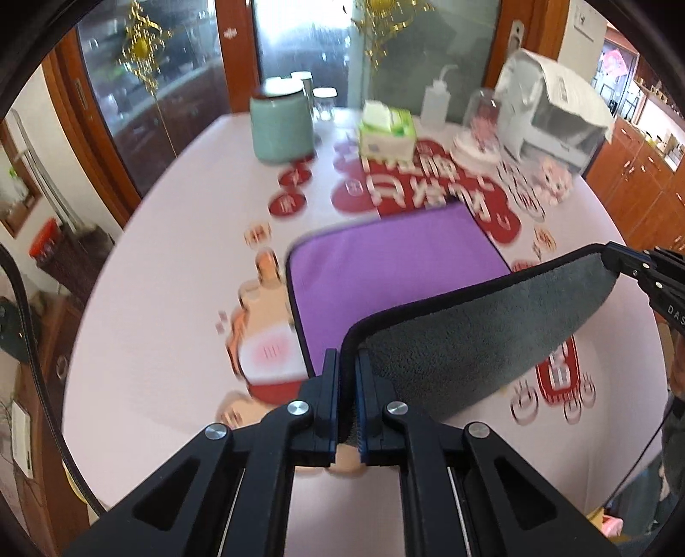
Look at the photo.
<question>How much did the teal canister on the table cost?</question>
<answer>Can't tell from the photo.</answer>
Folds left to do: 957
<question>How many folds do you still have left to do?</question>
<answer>957 folds.</answer>
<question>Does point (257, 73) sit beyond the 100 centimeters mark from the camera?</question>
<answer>No.</answer>
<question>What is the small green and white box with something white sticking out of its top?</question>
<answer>A tissue box.</answer>
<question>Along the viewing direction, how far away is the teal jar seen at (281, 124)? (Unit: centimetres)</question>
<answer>It's roughly 36.0 centimeters from the lens.</answer>
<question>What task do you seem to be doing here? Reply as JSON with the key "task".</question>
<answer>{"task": "folding or unfolding a two-sided cloth mat on a table"}</answer>
